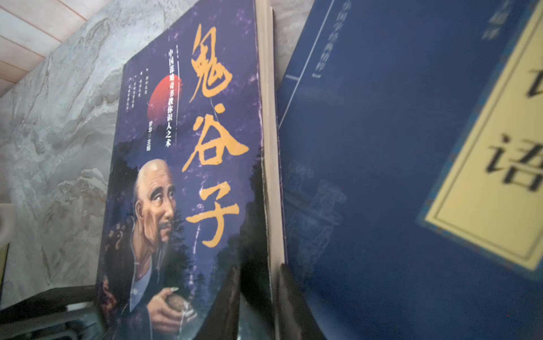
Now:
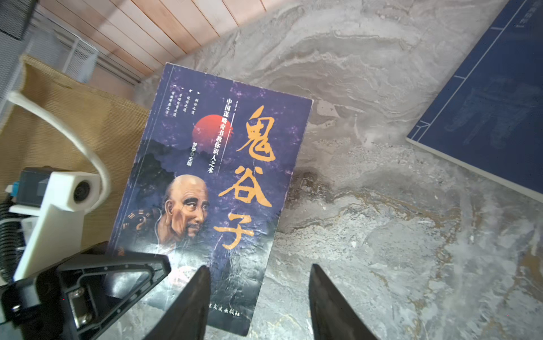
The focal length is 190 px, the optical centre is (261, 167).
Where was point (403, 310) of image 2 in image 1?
out of view
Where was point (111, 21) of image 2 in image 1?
out of view
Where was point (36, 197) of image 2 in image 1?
moved
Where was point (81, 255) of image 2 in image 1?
moved
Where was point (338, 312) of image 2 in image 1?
on the gripper
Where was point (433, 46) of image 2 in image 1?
hidden
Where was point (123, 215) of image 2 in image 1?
moved
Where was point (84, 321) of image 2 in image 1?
out of view
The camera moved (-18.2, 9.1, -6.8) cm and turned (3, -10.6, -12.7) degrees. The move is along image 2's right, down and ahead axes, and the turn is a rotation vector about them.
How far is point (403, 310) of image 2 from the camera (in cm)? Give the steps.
Match in image 1: out of view, so can't triangulate
Depth ≈ 17.4 cm
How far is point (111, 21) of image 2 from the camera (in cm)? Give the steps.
Match in image 1: out of view, so can't triangulate
Depth ≈ 51.8 cm
